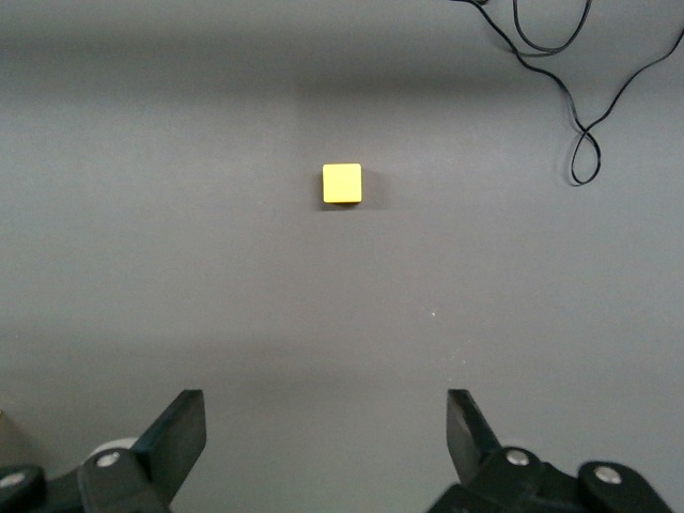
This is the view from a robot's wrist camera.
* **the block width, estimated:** 5 cm
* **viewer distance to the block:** 54 cm
